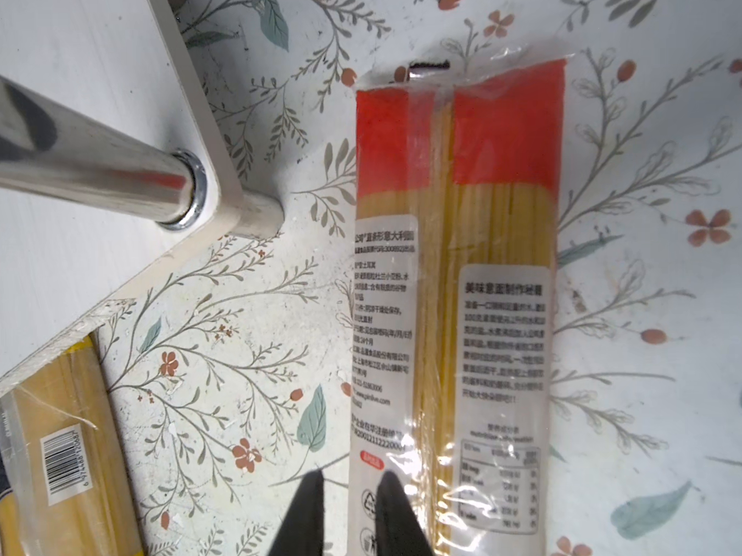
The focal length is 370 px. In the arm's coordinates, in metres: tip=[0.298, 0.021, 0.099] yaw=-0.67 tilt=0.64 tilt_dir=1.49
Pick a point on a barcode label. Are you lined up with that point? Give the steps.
Barcode label: pixel (67, 473)
Where the gripper would land if lowered straight down: (405, 419)
Offset right in the picture ~ -0.213 m
Offset up in the picture ~ -0.054 m
Picture right, in the arm's axes = (cos(yaw), sin(yaw)) = (cos(-0.67), sin(-0.67)) = (0.784, -0.621)
Picture up, in the arm's axes = (-sin(yaw), cos(yaw)) = (0.621, 0.784)
Move = offset right * picture right + offset up * picture up = -0.213 * (0.784, -0.621) + (-0.054) * (0.621, 0.784) = (-0.201, 0.090) m
New position = tip + move = (0.298, 0.021) + (-0.201, 0.090) = (0.097, 0.111) m
Length of the move = sqrt((-0.201)**2 + 0.090**2) = 0.220 m
Lined up (within 0.02 m)? 0.220 >= 0.02, so no
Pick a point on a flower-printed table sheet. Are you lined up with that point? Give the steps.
Flower-printed table sheet: pixel (722, 464)
Where the gripper would land if lowered straight down: (405, 419)
Offset right in the picture ~ 0.112 m
Offset up in the picture ~ -0.011 m
Picture right, in the arm's axes = (cos(yaw), sin(yaw)) = (cos(-0.67), sin(-0.67)) = (0.784, -0.621)
Picture up, in the arm's axes = (-sin(yaw), cos(yaw)) = (0.621, 0.784)
Move = offset right * picture right + offset up * picture up = 0.112 * (0.784, -0.621) + (-0.011) * (0.621, 0.784) = (0.081, -0.078) m
New position = tip + move = (0.298, 0.021) + (0.081, -0.078) = (0.379, -0.057) m
Length of the move = sqrt(0.081**2 + (-0.078)**2) = 0.112 m
Lined up (within 0.02 m)? 0.112 >= 0.02, so no
